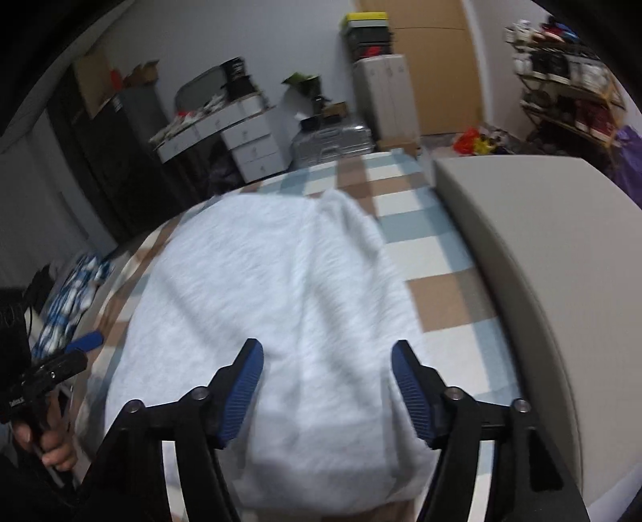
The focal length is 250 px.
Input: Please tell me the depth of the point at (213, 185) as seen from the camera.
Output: 175.0 cm
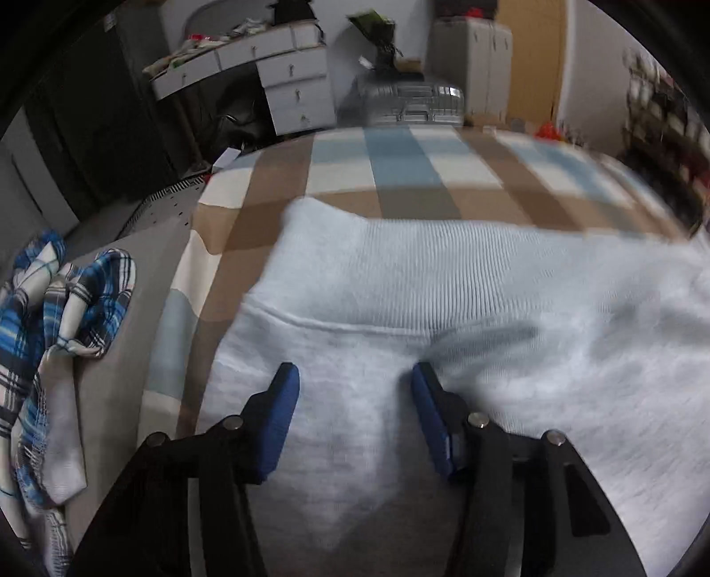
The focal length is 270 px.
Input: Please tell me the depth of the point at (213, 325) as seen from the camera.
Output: 13.9 cm
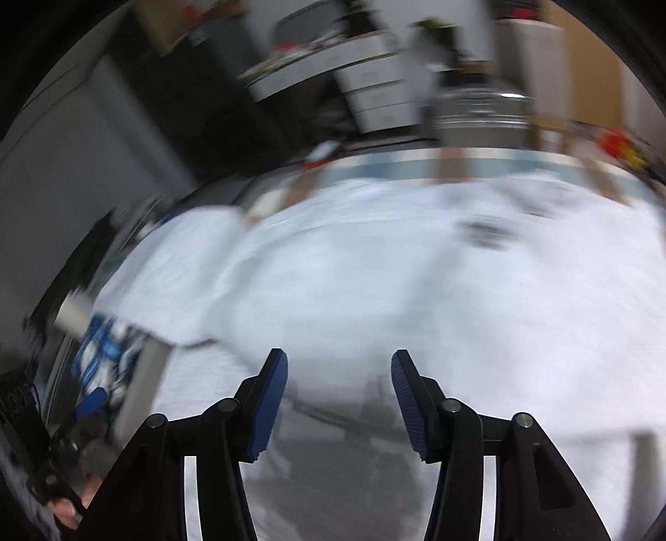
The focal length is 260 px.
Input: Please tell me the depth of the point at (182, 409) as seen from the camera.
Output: 23.8 cm
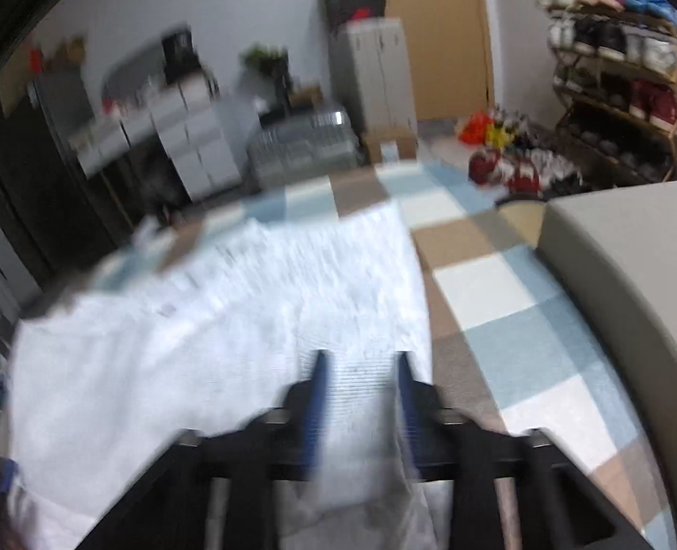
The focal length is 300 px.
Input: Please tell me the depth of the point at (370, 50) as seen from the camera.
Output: 108.8 cm
